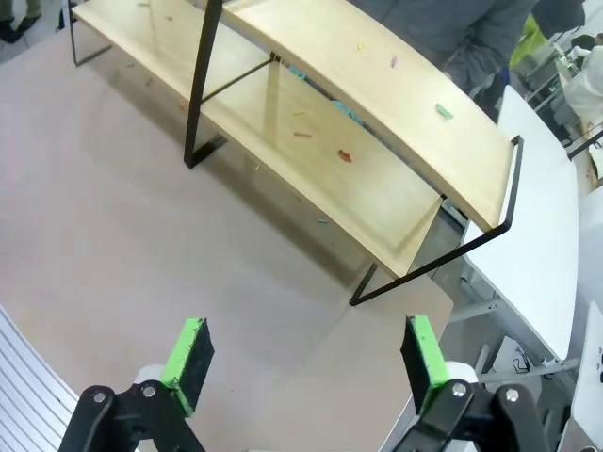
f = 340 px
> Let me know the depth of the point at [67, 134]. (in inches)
About 21.5 in.
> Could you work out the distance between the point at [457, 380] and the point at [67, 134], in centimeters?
About 72.7 cm.
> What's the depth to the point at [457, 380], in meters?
About 0.092 m.
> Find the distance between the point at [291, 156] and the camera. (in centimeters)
About 49.4 cm.
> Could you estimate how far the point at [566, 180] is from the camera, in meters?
About 1.157 m.
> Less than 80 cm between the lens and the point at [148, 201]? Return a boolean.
True
